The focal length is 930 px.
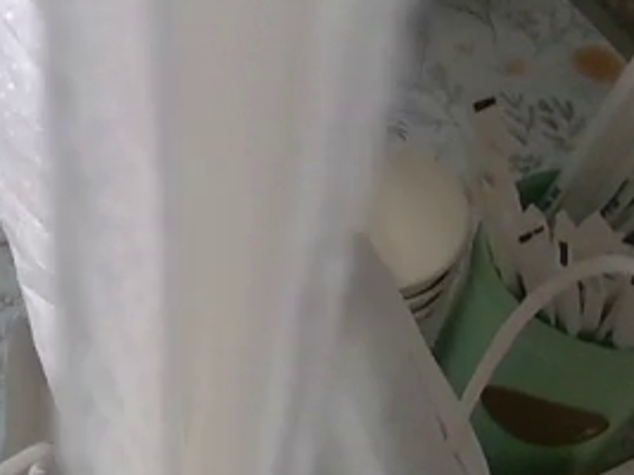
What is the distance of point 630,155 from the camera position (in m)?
0.46

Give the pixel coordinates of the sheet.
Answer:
(193, 172)

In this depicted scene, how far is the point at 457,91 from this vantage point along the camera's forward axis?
2.394 ft

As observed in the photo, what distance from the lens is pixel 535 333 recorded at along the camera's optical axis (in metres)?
0.42

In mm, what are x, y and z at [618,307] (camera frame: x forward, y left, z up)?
(384, -116, -27)

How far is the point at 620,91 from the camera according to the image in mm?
445

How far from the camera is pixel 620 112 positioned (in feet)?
1.47

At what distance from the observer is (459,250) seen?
0.44 meters

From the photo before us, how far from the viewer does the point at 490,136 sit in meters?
0.41

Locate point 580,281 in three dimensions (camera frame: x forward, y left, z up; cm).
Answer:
(37.9, -10.0, -1.7)

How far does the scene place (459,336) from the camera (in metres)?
0.47
